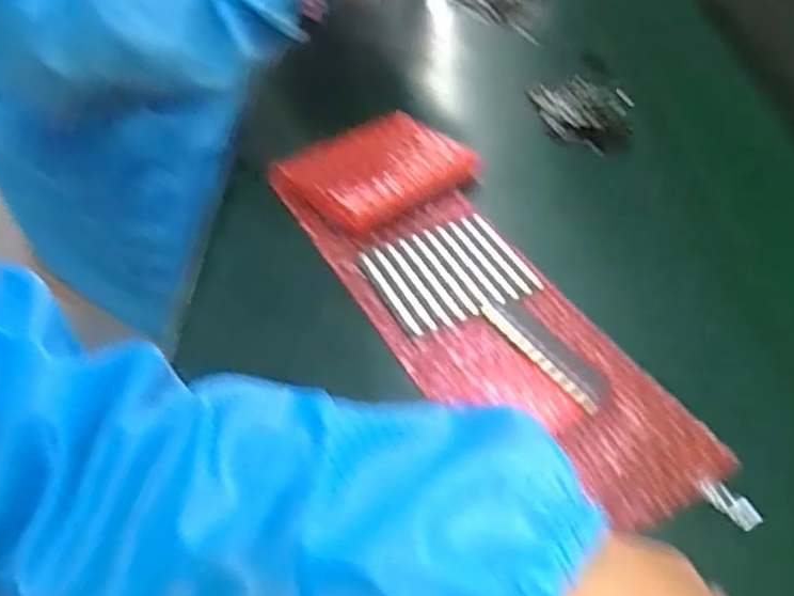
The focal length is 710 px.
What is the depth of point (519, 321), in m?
0.45
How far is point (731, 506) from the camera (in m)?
0.35
